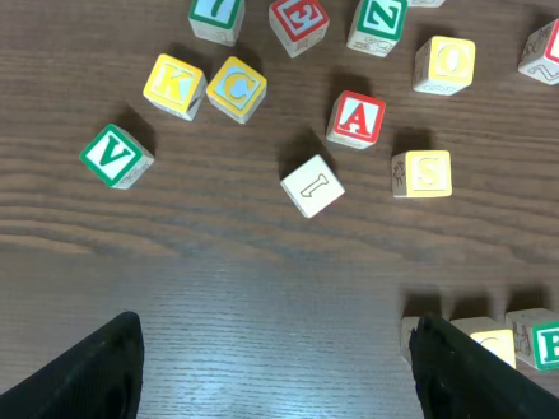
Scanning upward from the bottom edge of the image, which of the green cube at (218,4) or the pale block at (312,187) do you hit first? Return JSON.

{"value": "the pale block"}

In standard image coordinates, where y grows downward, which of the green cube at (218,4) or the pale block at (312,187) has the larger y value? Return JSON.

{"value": "the pale block"}

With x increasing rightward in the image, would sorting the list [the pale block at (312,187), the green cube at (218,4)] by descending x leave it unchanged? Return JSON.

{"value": "yes"}

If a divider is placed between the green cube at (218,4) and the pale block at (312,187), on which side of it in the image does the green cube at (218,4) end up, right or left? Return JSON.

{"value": "left"}

